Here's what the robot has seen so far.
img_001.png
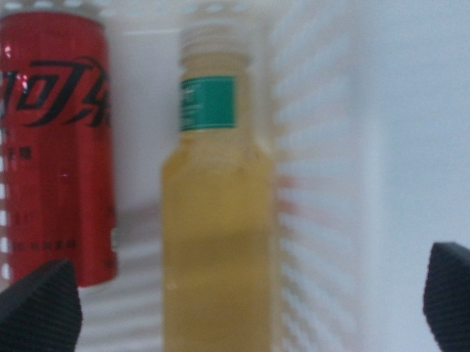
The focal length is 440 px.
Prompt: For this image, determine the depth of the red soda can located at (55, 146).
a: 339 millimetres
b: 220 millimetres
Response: b

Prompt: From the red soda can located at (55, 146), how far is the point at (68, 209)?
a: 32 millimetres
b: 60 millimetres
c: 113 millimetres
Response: a

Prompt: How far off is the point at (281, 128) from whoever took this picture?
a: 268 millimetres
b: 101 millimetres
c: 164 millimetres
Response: a

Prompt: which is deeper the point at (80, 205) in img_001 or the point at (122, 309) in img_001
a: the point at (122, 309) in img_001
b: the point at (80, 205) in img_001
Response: a

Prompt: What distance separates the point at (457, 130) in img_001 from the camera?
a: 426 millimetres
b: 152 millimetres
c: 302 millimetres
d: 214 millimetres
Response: c

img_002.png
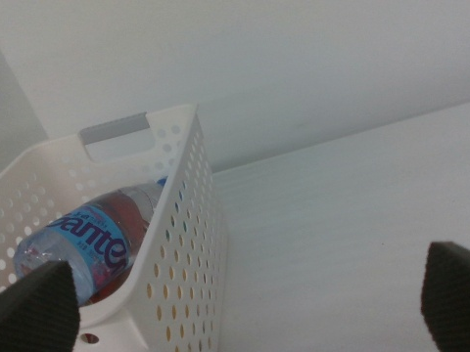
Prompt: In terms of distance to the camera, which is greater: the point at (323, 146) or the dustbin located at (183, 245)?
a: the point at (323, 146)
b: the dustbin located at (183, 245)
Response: a

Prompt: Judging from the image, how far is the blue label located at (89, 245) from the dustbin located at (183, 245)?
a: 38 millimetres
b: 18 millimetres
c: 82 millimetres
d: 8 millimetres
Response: c

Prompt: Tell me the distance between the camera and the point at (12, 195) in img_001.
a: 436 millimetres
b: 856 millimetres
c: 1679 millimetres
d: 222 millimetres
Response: d

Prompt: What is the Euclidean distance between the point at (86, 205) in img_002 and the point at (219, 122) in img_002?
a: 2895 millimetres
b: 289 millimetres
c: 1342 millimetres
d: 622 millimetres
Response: b

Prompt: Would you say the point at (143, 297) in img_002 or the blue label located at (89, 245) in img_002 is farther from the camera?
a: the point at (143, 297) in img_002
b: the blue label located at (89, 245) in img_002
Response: b

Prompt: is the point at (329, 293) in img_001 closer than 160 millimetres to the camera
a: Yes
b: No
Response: b

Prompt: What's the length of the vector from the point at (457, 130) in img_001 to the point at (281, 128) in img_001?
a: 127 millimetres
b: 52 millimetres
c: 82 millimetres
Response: a

